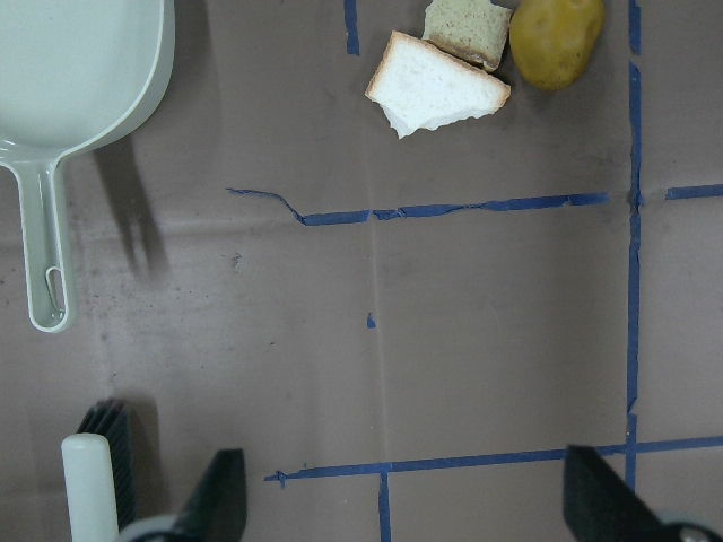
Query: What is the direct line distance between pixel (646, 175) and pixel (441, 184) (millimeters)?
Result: around 180 millimeters
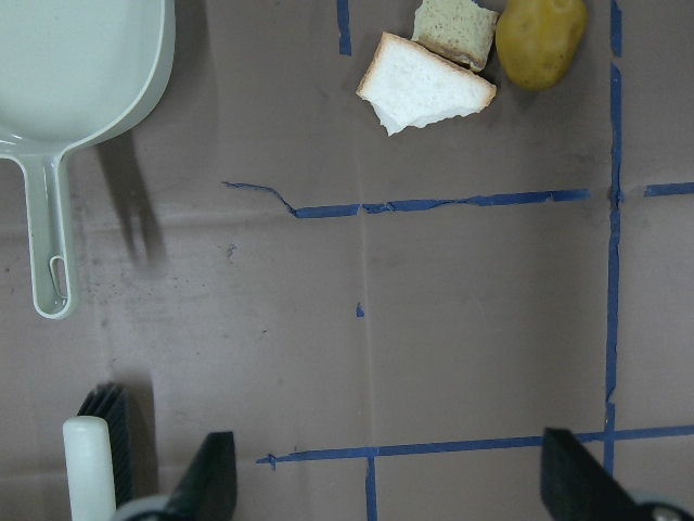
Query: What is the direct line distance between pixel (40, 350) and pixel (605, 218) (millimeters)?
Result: around 547 millimeters
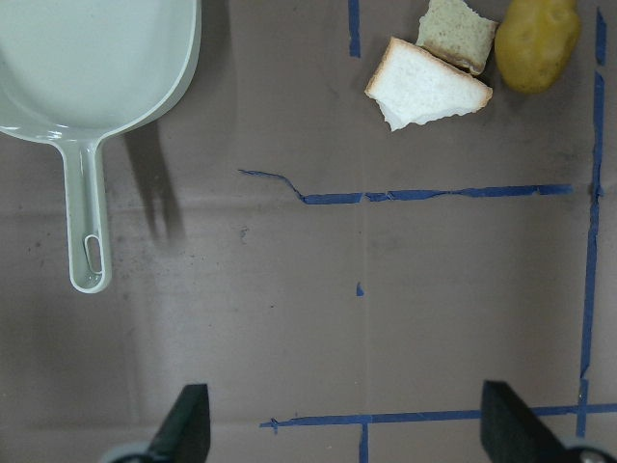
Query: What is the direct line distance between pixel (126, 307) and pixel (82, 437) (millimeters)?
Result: around 159 millimeters
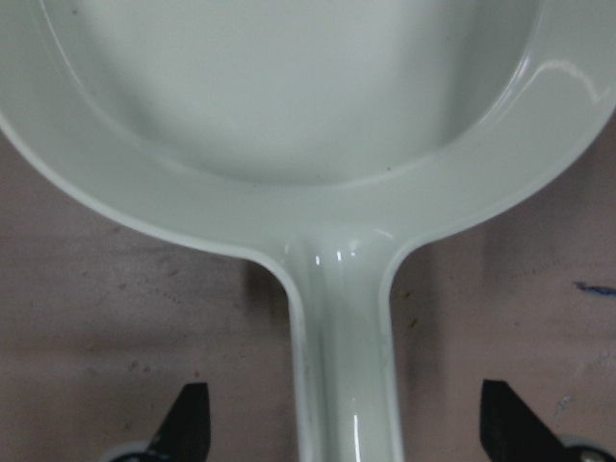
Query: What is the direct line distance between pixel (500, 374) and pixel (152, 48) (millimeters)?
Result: around 213 millimeters
